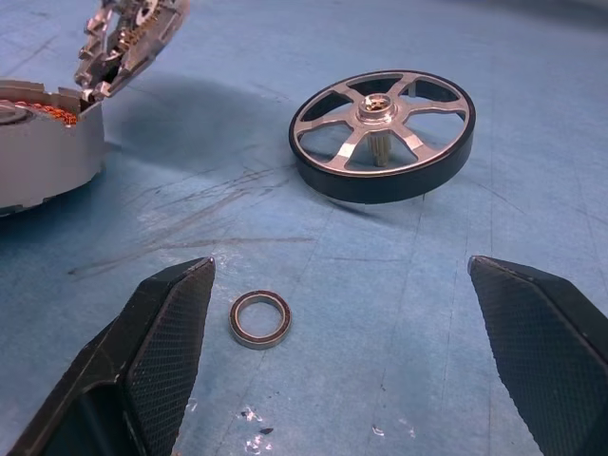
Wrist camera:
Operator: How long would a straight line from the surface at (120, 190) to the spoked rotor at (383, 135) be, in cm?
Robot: approx 12.3cm
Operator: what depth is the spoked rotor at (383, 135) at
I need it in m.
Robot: 0.172m from the camera.
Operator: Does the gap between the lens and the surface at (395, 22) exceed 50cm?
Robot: No.
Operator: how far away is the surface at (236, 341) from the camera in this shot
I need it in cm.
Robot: Looks like 12.6cm.
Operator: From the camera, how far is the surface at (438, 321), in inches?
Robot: 5.4in from the camera.
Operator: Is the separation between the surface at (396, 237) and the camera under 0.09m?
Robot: No.
